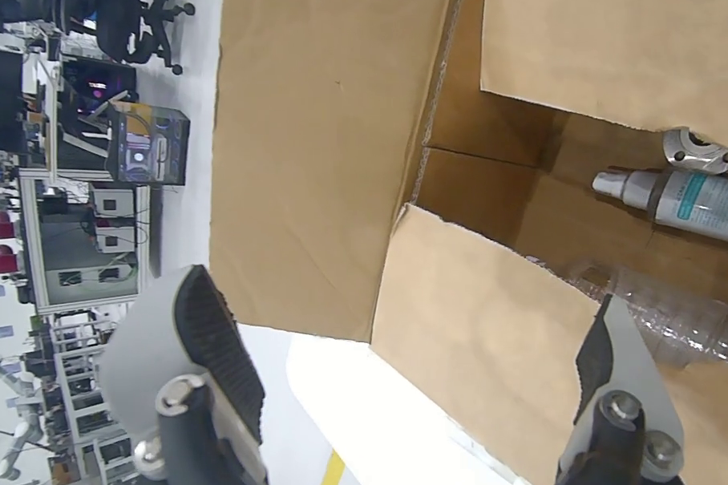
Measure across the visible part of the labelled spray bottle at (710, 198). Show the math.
Real size: about 3.8 cm
Edge pixels: (701, 235), (716, 176)
Apparent size = sqrt((716 - 701)^2 + (235 - 176)^2) = 61 px
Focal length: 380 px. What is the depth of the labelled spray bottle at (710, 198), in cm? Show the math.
Depth = focal length * real size / apparent size = 380 * 3.8 / 61 = 23.7 cm
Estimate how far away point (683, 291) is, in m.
0.279
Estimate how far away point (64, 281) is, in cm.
278.7
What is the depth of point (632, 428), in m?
0.076
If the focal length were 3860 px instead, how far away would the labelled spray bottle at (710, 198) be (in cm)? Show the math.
Depth = focal length * real size / apparent size = 3860 * 3.8 / 61 = 240.5 cm
